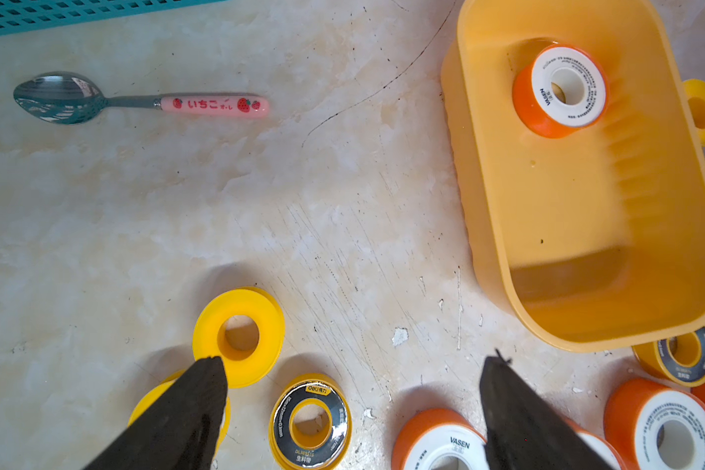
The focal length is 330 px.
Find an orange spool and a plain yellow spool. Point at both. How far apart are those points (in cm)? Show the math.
Orange spool: at (660, 428), depth: about 24.0 cm
Plain yellow spool: at (249, 302), depth: about 22.1 cm
Offset in the image plane: about 30.5 cm
Depth offset = 24.0 - 22.1 = 1.9 cm
Distance = sqrt(offset in the image plane^2 + depth offset^2) = sqrt(30.5^2 + 1.9^2) = 30.6 cm
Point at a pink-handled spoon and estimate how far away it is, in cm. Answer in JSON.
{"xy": [60, 97], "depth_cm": 23.8}
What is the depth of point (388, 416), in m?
0.241
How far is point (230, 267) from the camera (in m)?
0.247
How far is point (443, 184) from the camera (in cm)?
27.4
